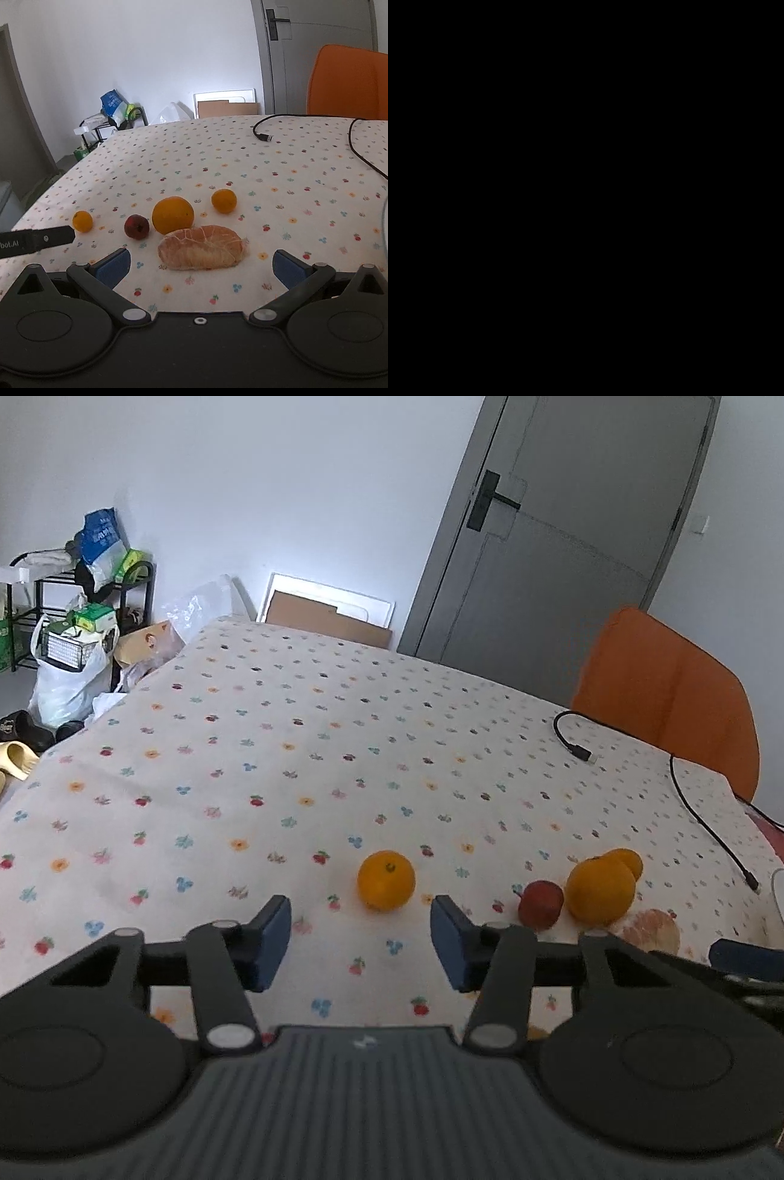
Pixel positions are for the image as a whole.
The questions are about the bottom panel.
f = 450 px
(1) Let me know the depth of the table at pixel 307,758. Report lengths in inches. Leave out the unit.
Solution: 10.3
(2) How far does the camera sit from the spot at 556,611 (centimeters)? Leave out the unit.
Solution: 154.0
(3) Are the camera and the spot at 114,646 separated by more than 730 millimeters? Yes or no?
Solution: Yes.
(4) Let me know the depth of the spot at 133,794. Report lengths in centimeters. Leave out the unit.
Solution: 19.2
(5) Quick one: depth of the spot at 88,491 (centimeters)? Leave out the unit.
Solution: 117.1
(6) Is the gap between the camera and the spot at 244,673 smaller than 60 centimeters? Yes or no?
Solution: Yes.
